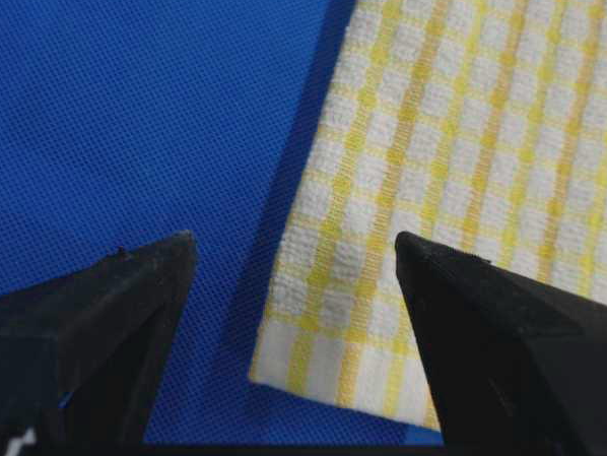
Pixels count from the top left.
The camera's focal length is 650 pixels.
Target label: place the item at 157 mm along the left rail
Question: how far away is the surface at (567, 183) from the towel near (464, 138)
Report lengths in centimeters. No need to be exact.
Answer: 3

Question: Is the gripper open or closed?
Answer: The gripper is open, with a wide gap between its two dark fingers.

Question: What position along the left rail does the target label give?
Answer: The label gives a position of 157 mm along the left rail.

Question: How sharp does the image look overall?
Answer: The image looks somewhat soft, though the weave of the fabric can still be made out.

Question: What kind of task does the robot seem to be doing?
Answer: Handling or folding a cloth

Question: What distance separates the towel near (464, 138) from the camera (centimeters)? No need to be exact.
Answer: 18

